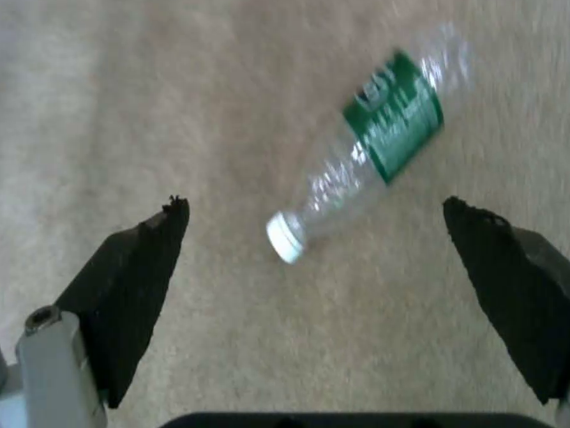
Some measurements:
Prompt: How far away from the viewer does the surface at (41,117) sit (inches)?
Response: Depth: 15.3 inches.

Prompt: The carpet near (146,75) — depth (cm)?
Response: It's 35.3 centimeters away.

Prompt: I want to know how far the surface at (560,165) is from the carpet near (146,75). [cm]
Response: It's about 40.2 centimeters.

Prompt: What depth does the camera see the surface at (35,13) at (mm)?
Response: 405 millimeters from the camera.

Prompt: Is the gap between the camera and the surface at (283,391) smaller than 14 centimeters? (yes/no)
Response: No.

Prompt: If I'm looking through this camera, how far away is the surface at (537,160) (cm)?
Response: Roughly 25.0 centimeters.

